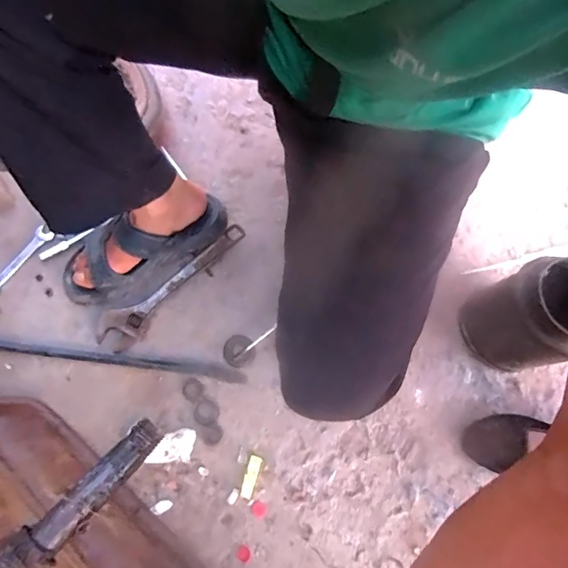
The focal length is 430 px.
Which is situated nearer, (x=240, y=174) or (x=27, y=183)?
(x=27, y=183)

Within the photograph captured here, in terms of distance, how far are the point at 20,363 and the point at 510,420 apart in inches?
29.78

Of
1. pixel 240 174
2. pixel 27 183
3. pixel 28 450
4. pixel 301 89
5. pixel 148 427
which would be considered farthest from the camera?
pixel 240 174

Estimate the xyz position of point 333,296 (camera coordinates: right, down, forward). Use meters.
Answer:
(0.057, 0.013, 0.508)

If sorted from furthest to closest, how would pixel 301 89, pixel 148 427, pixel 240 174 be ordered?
pixel 240 174 > pixel 301 89 > pixel 148 427

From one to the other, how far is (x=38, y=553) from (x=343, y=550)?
483 millimetres

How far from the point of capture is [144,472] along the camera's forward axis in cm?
60.0

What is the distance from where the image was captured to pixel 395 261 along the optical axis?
0.497 meters

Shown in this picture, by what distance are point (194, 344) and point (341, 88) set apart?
44.5 centimetres

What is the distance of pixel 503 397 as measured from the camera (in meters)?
0.704

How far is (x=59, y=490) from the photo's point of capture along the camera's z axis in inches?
22.64

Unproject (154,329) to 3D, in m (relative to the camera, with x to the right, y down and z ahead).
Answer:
(-0.210, 0.073, 0.680)

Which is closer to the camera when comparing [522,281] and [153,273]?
[522,281]

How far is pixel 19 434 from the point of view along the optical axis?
0.600 meters

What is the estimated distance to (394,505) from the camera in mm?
634

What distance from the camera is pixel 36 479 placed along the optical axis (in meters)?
0.580

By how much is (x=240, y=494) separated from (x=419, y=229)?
0.441 metres

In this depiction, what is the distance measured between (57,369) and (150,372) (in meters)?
0.144

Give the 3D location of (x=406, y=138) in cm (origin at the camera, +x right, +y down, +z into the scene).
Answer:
(13.8, -16.6, 48.6)

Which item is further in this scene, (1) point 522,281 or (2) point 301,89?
(1) point 522,281

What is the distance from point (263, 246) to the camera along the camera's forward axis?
0.752 m

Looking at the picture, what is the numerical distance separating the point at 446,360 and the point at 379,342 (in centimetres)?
27.1

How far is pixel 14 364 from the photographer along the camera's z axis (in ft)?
2.105
